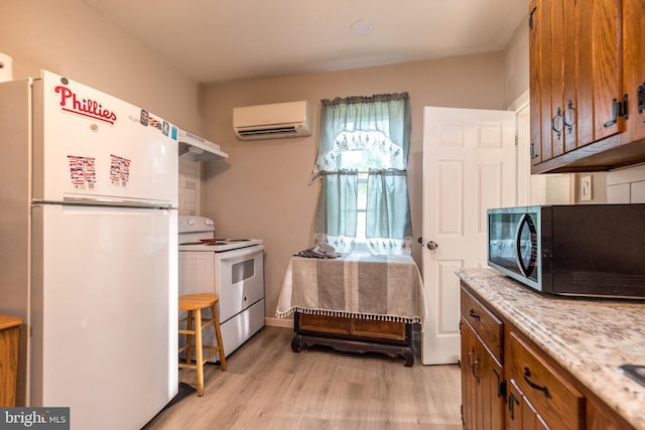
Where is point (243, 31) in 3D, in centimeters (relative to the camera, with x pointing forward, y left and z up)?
(229, 62, 144)

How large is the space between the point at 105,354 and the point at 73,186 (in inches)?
29.5

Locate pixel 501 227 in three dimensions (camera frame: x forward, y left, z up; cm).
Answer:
(133, -82, -6)

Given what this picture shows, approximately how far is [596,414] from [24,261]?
173cm

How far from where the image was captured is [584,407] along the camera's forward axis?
574mm

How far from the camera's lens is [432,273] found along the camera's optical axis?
7.52ft

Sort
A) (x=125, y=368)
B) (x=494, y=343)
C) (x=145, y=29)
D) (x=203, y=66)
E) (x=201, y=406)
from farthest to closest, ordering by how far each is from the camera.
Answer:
(x=203, y=66)
(x=145, y=29)
(x=201, y=406)
(x=125, y=368)
(x=494, y=343)

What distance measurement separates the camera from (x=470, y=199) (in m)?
2.27

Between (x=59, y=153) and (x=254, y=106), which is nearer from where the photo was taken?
(x=59, y=153)

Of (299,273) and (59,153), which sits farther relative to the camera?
(299,273)

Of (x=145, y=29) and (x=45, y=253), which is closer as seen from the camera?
(x=45, y=253)

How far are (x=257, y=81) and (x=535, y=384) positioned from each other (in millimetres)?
3234

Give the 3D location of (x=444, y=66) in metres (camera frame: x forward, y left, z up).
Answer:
(2.65, -1.11, 1.35)

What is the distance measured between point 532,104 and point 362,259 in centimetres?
149

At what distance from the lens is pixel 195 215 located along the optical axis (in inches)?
121

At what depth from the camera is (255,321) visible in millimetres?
2803

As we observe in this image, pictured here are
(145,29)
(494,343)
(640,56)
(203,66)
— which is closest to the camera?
(640,56)

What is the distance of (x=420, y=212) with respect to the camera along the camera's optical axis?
8.87ft

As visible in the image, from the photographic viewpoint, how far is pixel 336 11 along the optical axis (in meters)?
2.06

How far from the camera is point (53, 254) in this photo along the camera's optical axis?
1.11 metres

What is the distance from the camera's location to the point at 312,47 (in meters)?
2.50

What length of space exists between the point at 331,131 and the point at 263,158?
0.78 m

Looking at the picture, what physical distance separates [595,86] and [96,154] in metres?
1.86
